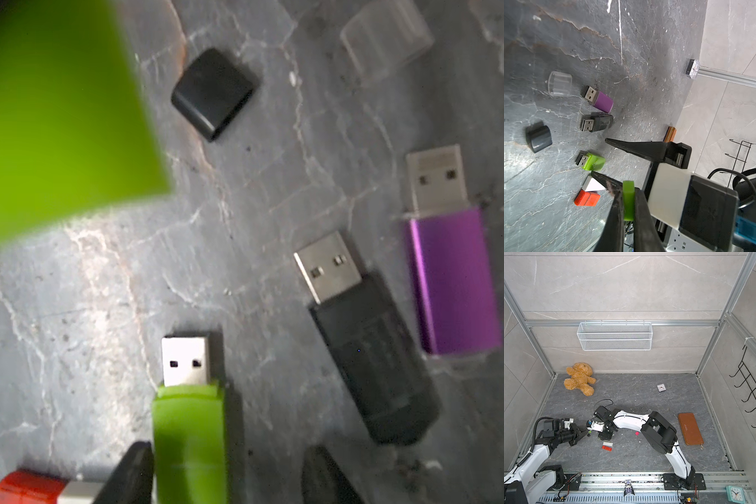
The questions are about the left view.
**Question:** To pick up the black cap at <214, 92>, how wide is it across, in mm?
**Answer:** 16 millimetres

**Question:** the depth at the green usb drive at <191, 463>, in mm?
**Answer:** 93 millimetres

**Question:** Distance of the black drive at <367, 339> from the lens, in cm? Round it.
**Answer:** 9 centimetres

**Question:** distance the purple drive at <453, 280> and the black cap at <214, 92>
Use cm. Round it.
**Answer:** 7 centimetres

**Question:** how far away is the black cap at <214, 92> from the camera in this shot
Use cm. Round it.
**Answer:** 9 centimetres

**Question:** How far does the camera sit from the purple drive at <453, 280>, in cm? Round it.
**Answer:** 9 centimetres

